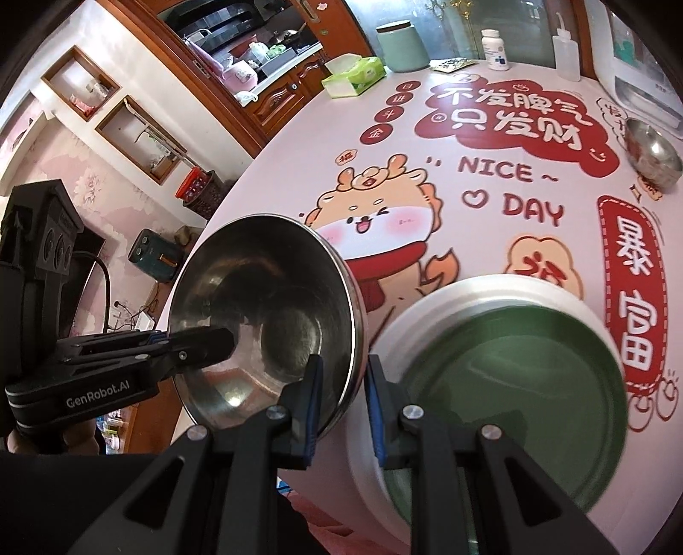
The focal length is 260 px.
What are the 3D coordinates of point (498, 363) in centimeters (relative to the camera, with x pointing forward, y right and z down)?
(15.4, 10.9, 4.8)

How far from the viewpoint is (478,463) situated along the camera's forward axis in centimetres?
5.9

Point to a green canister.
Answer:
(403, 47)

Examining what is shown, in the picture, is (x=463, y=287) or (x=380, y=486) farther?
(x=463, y=287)

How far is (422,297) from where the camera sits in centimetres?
22.5

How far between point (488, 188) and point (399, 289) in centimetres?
15.6

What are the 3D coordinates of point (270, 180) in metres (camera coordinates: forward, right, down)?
(0.439, -0.134, -0.211)

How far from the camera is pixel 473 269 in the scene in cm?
21.3

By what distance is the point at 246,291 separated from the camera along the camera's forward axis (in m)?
0.16

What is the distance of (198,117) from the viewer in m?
1.04

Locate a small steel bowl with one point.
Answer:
(651, 151)

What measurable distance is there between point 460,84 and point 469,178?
305 millimetres

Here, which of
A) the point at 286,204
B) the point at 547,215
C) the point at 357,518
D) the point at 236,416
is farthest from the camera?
the point at 286,204

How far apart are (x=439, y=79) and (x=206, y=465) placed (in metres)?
0.65

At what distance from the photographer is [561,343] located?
0.13 m

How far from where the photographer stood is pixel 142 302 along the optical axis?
137.3 cm

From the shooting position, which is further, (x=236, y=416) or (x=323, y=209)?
(x=323, y=209)

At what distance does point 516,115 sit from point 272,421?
465 mm

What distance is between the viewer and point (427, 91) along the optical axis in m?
0.38
